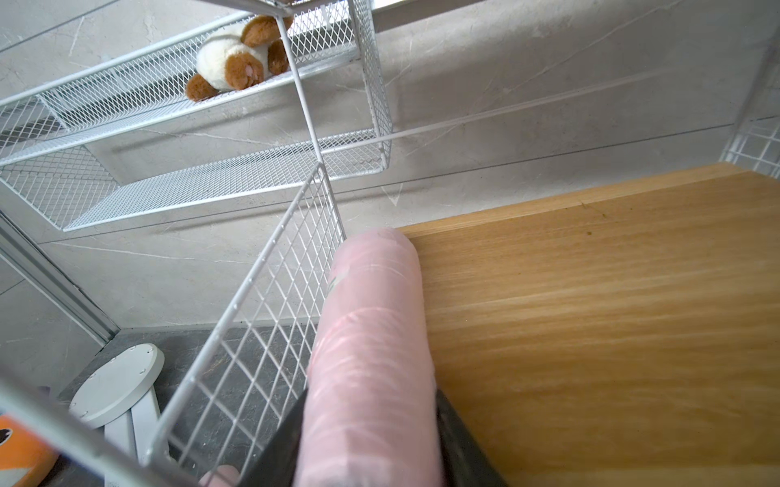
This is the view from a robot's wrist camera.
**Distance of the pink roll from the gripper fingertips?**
0.032m

